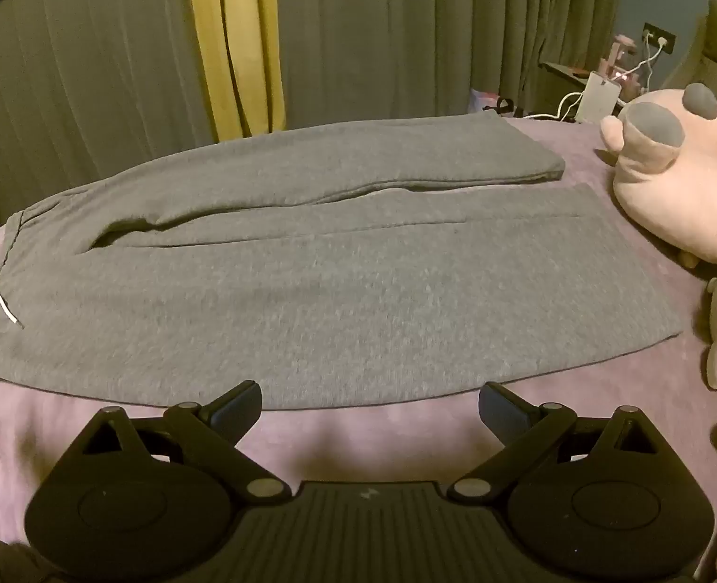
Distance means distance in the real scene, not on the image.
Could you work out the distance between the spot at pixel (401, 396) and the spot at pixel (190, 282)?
22.3 cm
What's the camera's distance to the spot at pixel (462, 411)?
23.5 cm
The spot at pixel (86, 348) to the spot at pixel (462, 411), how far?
33.9 cm
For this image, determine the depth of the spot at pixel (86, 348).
25.7 cm
